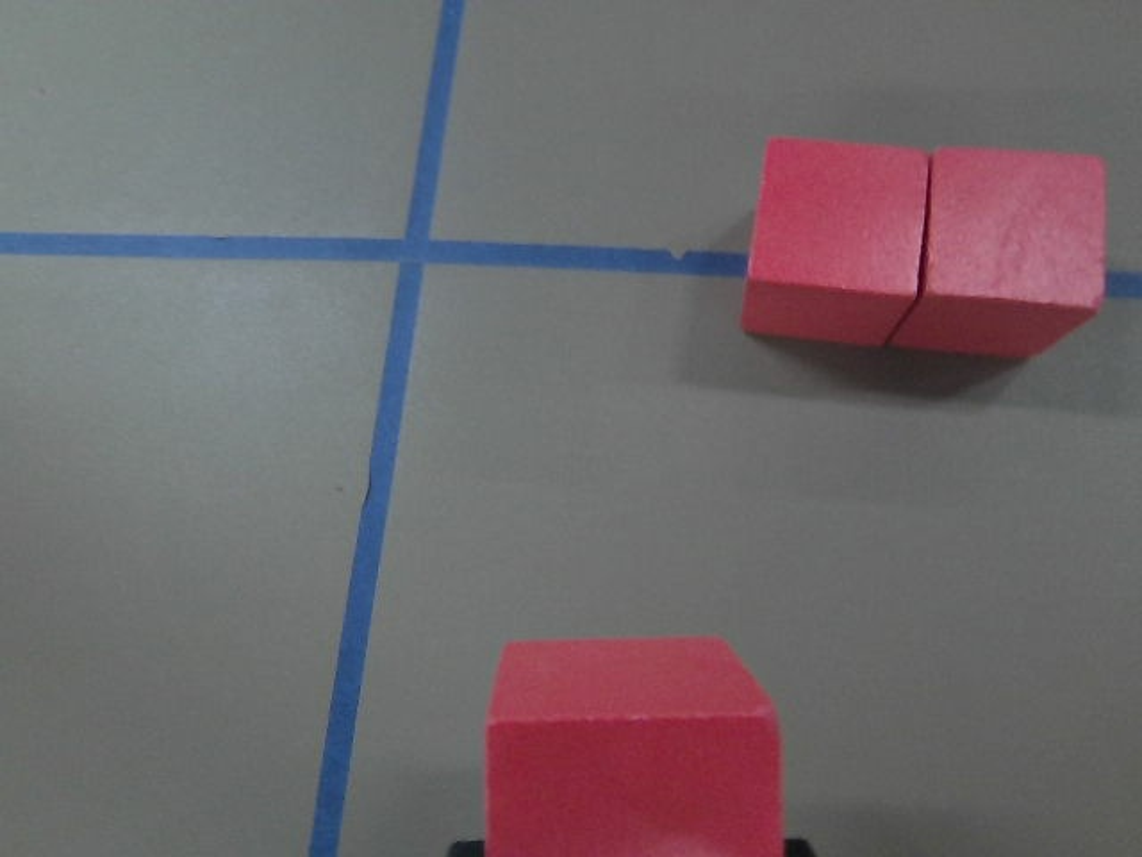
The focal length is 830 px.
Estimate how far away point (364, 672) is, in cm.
30.0
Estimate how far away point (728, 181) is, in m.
0.327
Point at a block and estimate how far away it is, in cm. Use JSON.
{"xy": [636, 748], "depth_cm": 13.3}
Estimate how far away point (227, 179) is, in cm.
35.6
